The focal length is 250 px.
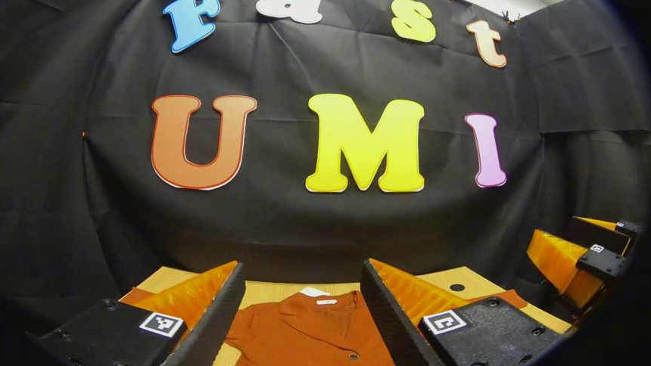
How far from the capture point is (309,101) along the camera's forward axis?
648 millimetres

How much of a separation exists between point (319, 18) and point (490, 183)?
0.88 metres

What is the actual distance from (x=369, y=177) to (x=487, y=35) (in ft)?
2.99

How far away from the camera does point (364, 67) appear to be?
0.66 metres

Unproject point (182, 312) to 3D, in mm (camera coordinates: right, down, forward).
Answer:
(-59, 66, 77)

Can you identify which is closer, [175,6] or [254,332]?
[254,332]

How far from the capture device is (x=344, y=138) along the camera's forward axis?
2.164ft

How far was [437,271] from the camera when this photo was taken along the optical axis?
781 mm

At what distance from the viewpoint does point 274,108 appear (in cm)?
64.2

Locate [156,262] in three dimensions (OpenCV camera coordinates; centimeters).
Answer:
(-59.2, 33.9, 67.0)

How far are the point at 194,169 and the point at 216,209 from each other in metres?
0.14

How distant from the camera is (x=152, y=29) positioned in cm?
55.1

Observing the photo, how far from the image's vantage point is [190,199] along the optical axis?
0.62 meters

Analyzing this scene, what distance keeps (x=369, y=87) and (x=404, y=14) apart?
0.42 meters

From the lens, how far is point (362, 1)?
655 mm
